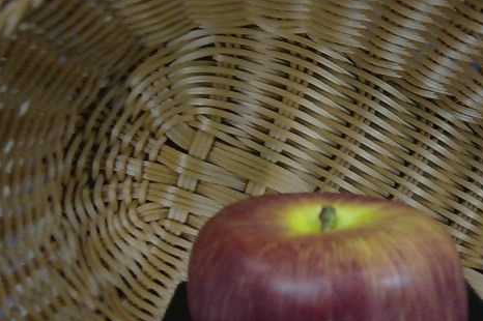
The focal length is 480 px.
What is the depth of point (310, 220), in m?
0.144
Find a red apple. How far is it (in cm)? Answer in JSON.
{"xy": [317, 283], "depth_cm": 11.8}
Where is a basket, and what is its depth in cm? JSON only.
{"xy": [204, 48], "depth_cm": 21.9}
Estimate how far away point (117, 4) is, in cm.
18.4
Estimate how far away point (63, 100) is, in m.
0.206
